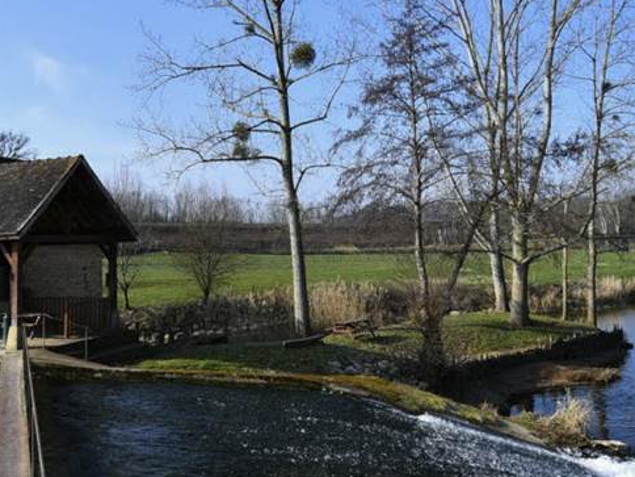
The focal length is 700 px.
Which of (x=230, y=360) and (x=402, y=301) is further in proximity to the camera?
(x=402, y=301)

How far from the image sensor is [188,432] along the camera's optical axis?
1104 cm

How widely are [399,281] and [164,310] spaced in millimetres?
9252

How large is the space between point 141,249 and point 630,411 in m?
27.8

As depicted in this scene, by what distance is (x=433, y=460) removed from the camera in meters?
10.1

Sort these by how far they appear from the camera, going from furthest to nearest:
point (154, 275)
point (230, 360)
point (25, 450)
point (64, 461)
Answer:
point (154, 275) → point (230, 360) → point (64, 461) → point (25, 450)

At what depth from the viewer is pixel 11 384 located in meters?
11.3

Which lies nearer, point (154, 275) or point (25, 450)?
point (25, 450)

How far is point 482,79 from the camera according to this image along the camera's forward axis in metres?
25.1

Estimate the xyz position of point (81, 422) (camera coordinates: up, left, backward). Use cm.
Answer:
(-313, 402, -1163)

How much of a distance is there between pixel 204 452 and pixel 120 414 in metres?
2.81

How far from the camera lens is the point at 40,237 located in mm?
18135

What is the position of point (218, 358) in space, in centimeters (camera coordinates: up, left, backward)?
(-292, 242, -1681)

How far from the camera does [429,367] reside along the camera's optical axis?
17670 millimetres

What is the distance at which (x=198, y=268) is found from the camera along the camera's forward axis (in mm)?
29162

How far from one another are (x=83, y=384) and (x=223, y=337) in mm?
7093

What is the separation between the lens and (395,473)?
9439 mm

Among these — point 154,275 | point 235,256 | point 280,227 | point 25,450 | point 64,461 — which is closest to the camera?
point 25,450

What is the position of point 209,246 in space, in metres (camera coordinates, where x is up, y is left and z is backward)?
(-0.34, 4.54, -29.05)

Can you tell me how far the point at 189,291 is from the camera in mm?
33261

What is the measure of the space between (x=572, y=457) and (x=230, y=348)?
9.13 metres

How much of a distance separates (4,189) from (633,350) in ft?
69.9

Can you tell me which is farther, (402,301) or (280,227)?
(280,227)
